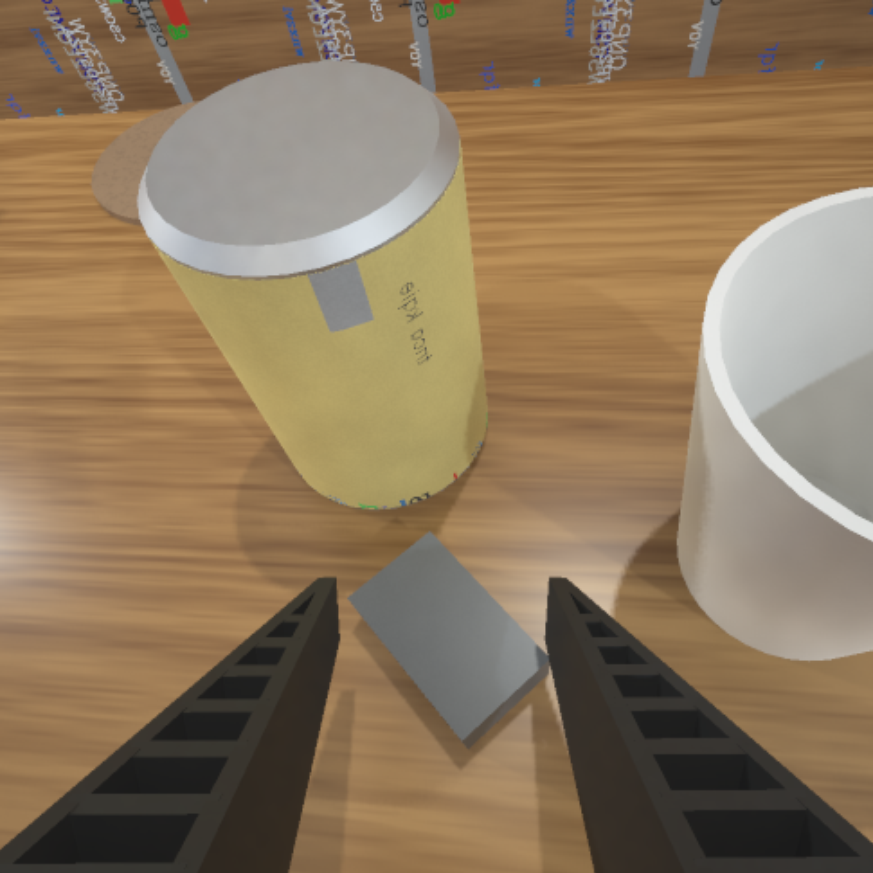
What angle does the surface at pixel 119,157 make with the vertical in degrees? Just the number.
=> 90
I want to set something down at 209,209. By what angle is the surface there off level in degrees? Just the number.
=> 0
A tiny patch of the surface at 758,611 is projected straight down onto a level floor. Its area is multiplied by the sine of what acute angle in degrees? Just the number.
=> 8
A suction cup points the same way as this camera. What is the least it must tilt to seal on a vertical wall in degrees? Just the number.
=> 55
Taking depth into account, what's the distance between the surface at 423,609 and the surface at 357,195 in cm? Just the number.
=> 11
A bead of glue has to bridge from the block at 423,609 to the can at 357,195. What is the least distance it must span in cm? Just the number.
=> 2
